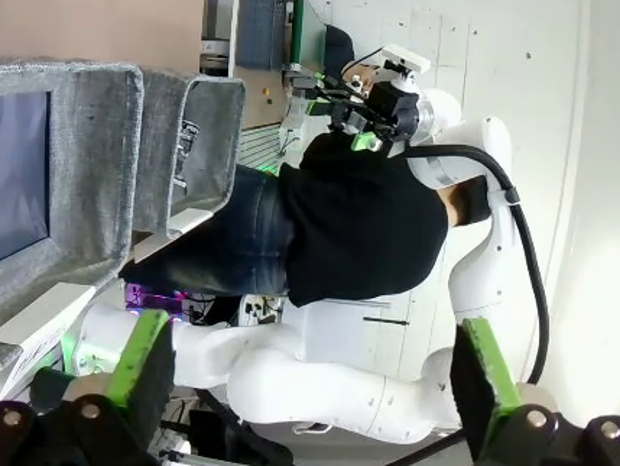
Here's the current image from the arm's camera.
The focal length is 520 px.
Compared with the spot at pixel (588, 308), is the spot at pixel (606, 458) closer to the camera? True or false?

true

What's the depth to the spot at pixel (489, 54) (cm)?

358 centimeters

Which one is closer up, the spot at pixel (534, 174) or the spot at pixel (149, 103)?

the spot at pixel (149, 103)

what is distance of the spot at pixel (113, 349) to the camera
I need it in cm.

87 centimeters

Measure how far the spot at pixel (606, 458) and the spot at pixel (489, 54) are from each other. I need it in cm.

396 centimeters

What's the depth of the spot at pixel (58, 138) in this frame (cm)?

51 centimeters

distance the spot at pixel (534, 174) and the spot at pixel (113, 349)
I need it in cm.

358 centimeters

